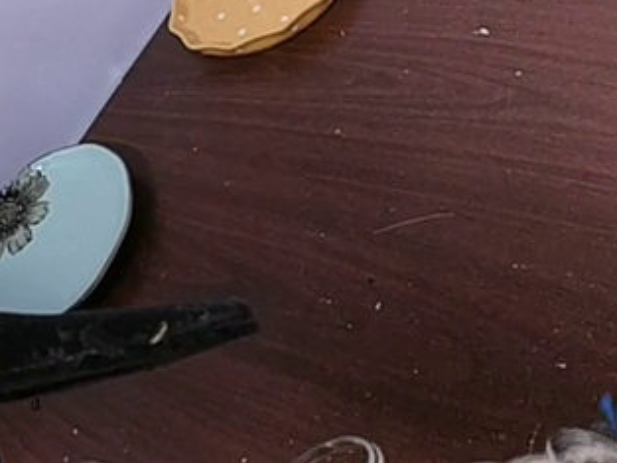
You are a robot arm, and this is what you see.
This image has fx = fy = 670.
**distance camera pixel (487,442)
Round it.**
About 0.35 meters.

**distance camera pixel (158,241)
Round it.**
About 0.52 meters.

**distance camera pixel (99,245)
Round it.**
About 0.53 meters.

**distance camera pixel (117,42)
Round it.**
About 0.73 meters.

**distance camera pixel (468,10)
Round it.**
About 0.52 meters.

**distance camera pixel (166,36)
Round it.**
About 0.67 meters.

**depth from camera for pixel (310,318)
Round it.**
Maybe 0.43 meters.

